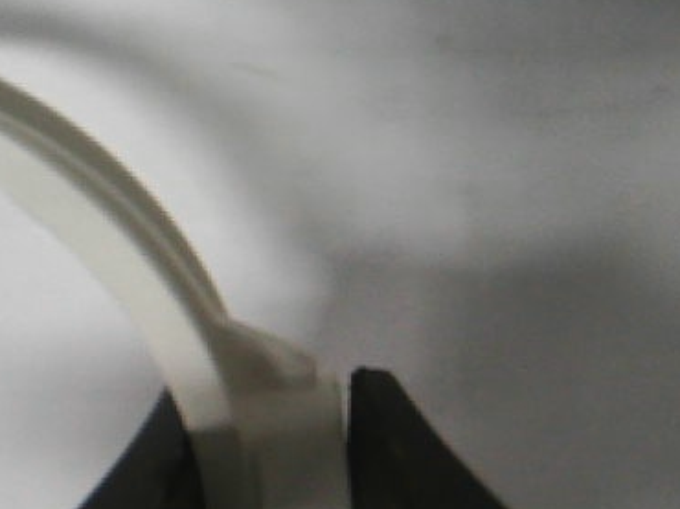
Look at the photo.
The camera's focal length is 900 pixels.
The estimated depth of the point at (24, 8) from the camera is 13.9 centimetres.
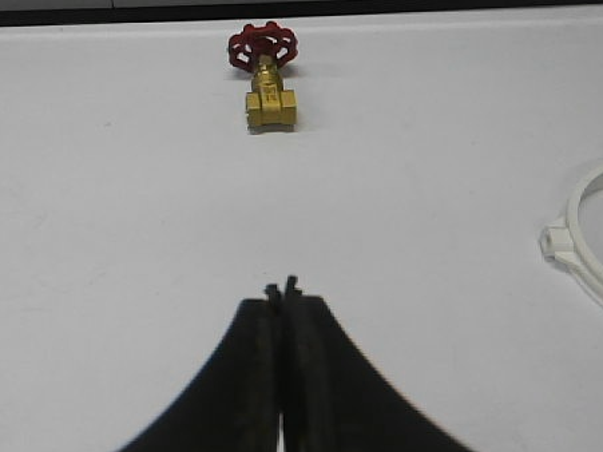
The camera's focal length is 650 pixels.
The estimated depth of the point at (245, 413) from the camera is 8.2 centimetres.
